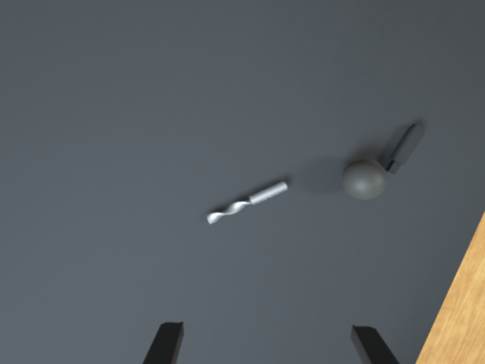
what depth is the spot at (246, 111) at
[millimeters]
Approximately 258 millimeters.
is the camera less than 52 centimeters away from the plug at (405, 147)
Yes.
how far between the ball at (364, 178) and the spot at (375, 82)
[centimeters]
It's about 9.4 centimeters.
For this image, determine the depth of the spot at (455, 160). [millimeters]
I'd estimate 278 millimeters.
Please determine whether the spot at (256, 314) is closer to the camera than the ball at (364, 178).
No.
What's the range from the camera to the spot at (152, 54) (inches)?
Roughly 9.5 inches.
